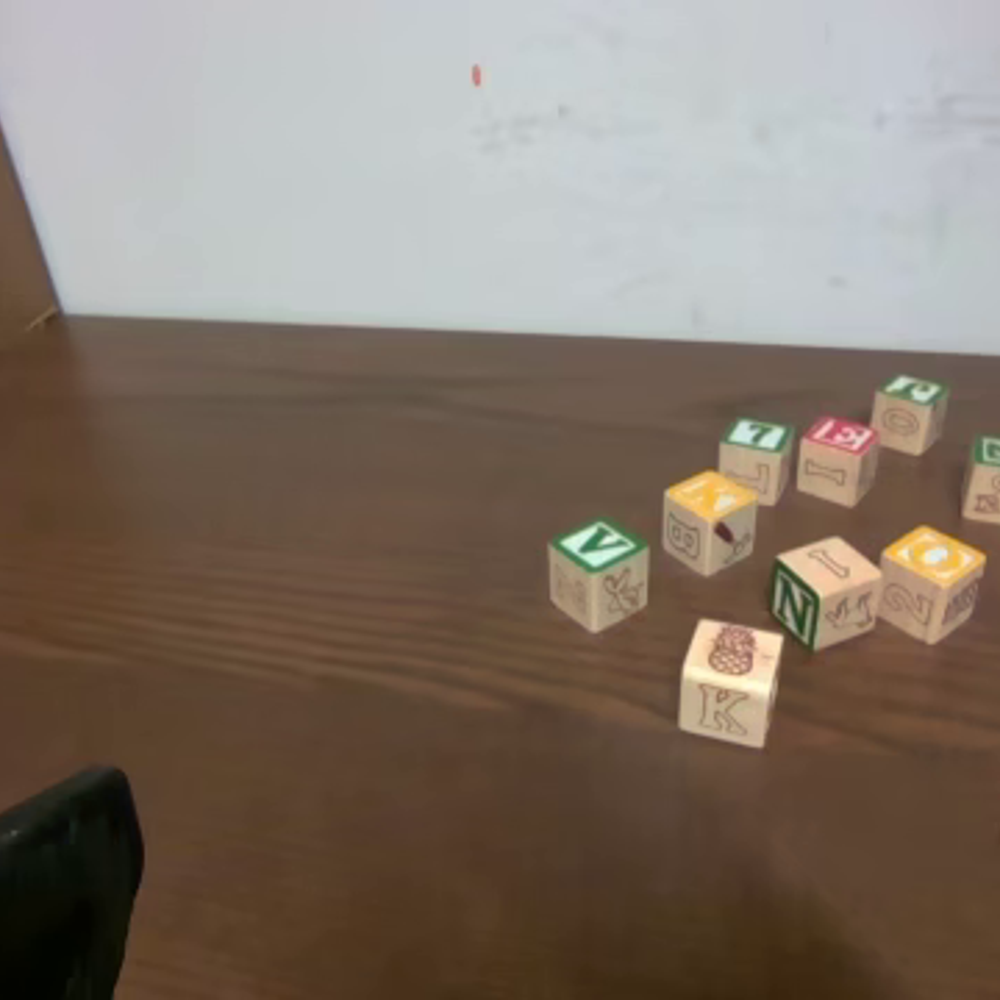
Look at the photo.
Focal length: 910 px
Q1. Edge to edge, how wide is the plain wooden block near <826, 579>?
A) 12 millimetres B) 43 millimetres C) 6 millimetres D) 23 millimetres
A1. B) 43 millimetres

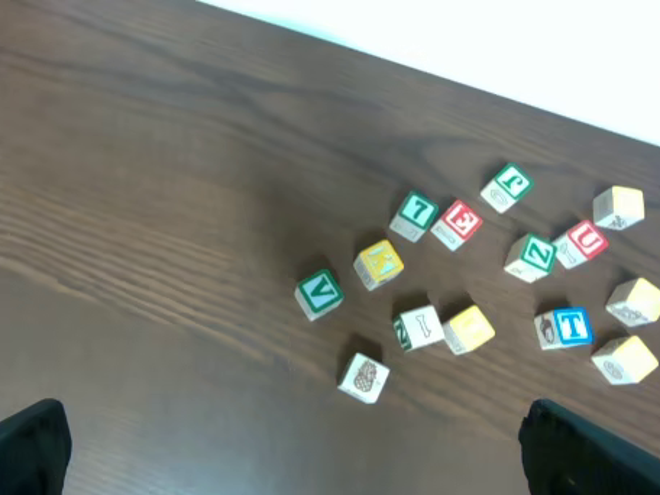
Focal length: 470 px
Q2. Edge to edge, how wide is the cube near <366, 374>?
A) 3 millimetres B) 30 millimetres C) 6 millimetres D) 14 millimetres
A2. B) 30 millimetres

